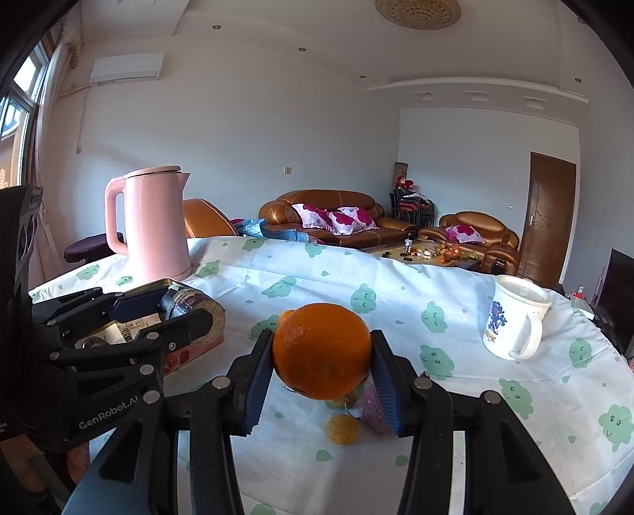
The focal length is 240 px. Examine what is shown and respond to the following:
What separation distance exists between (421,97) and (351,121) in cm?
145.4

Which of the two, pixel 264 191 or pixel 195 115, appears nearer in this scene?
pixel 195 115

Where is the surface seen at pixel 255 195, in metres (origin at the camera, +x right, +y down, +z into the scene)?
(-0.753, -0.911, 2.700)

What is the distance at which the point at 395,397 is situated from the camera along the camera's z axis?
71 mm

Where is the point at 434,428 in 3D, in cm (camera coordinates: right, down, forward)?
(3.3, 4.5, 5.4)

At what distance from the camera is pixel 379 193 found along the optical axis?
13.529ft

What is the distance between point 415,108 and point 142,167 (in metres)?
4.647

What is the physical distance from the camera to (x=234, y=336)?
11.33 inches

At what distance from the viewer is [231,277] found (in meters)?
0.457

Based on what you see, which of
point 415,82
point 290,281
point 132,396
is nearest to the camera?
point 132,396

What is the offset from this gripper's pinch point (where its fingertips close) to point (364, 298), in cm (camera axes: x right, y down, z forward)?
(7.3, 0.7, 27.2)

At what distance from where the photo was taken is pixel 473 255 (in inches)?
83.52

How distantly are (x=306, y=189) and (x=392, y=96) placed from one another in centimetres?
257.6

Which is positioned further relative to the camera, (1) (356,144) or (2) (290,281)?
(1) (356,144)

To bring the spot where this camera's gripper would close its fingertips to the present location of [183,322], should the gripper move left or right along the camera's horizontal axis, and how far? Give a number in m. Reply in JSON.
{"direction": "left", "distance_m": 0.082}

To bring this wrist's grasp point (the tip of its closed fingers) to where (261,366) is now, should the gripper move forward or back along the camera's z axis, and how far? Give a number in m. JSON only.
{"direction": "back", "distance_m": 0.038}

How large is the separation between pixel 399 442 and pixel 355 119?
13.562 feet

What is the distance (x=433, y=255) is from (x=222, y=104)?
2.650 metres

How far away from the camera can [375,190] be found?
4052 mm

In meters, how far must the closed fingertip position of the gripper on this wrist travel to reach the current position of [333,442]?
0.101

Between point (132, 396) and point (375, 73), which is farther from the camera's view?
point (375, 73)

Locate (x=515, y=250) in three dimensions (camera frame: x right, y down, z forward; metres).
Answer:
(2.741, -0.318, 2.589)

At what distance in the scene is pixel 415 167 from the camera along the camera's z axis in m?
4.054

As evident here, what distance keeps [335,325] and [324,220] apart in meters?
2.542

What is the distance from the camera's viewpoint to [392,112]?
12.541ft

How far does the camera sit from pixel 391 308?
382 millimetres

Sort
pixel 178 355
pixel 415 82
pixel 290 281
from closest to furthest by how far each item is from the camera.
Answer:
1. pixel 178 355
2. pixel 290 281
3. pixel 415 82
